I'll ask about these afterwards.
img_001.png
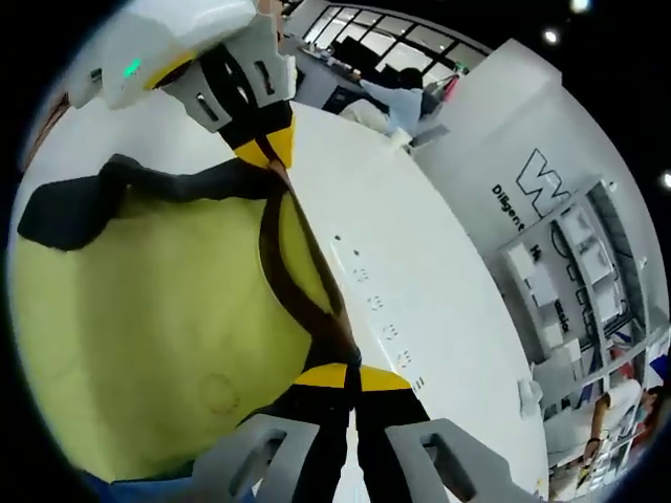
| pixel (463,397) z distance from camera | 28.3 centimetres |
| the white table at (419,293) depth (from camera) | 34.9 centimetres |
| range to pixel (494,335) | 45.6 centimetres |
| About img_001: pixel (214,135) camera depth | 26.6 centimetres |
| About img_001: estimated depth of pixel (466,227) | 214.7 centimetres |
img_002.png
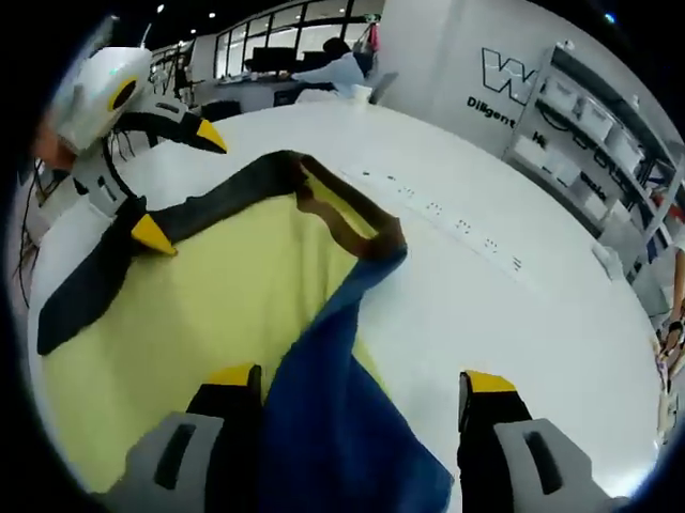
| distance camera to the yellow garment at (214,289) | 14.2 centimetres |
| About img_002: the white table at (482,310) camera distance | 17.6 centimetres |
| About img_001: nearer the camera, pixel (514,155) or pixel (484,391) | pixel (484,391) |
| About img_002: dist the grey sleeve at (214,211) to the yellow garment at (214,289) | 8.7 centimetres |
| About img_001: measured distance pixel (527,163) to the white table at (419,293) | 233.5 centimetres |
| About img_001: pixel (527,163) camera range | 153.8 centimetres |
